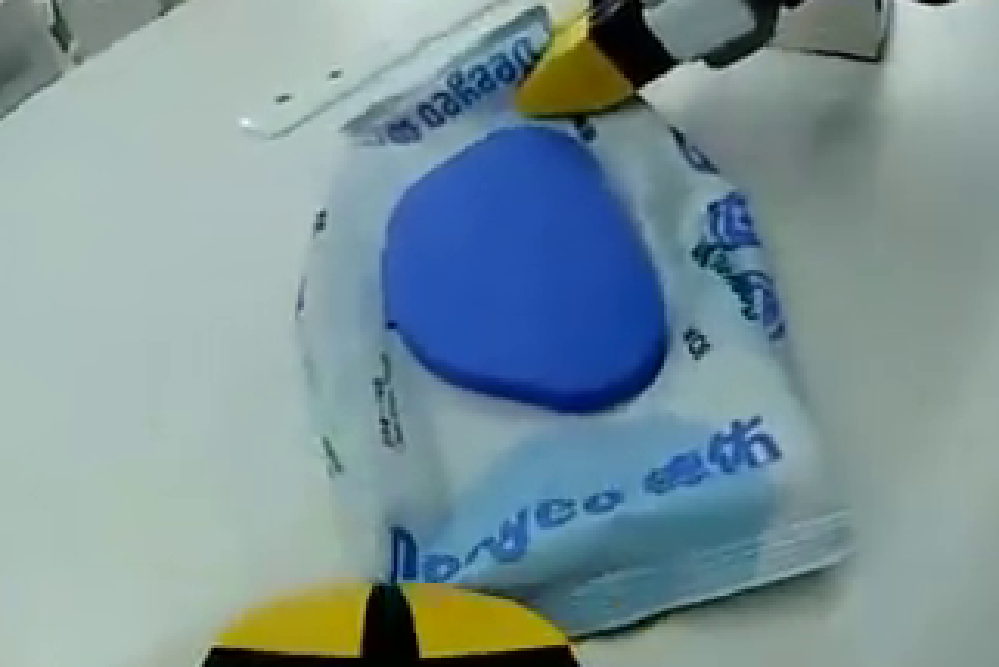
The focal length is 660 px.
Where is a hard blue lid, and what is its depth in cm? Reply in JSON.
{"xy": [522, 290], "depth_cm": 17.5}
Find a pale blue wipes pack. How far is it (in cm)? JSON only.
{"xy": [674, 497], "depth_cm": 11.2}
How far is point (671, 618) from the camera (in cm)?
11.3
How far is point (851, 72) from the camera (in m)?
0.234
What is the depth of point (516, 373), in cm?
15.3
